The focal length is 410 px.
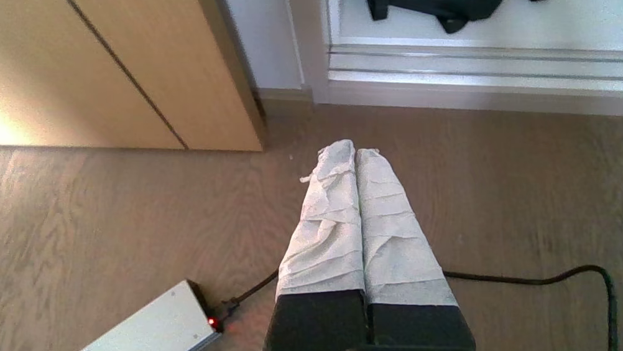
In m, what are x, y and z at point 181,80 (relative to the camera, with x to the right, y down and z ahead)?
(-0.194, -0.142, 0.602)

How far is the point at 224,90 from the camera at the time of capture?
62.1 centimetres

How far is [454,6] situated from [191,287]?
716mm

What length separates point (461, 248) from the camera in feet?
2.341

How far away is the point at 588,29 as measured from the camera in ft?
2.584

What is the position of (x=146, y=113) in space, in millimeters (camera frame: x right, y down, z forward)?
(-284, -107, 695)

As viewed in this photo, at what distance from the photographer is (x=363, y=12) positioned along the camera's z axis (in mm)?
844

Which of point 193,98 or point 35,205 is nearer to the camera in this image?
point 193,98

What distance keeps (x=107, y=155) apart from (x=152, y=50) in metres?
0.399

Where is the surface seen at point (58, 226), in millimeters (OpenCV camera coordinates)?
(-498, 101, 791)

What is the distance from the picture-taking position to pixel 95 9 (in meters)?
0.478

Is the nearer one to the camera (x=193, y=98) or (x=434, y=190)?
(x=193, y=98)

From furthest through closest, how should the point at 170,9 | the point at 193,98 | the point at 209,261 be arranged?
1. the point at 209,261
2. the point at 193,98
3. the point at 170,9

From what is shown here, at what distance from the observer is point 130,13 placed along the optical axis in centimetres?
48.1

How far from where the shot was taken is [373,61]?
81.9 centimetres

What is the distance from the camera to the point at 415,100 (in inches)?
32.77

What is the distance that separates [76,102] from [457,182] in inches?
27.29

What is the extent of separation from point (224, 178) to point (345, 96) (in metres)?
0.301

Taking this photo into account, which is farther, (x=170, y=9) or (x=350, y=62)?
(x=350, y=62)

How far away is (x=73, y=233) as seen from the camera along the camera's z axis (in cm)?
78.4

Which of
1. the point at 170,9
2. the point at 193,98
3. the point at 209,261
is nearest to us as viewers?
the point at 170,9

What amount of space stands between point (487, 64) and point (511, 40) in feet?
0.252

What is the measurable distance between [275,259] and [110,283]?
0.307 m
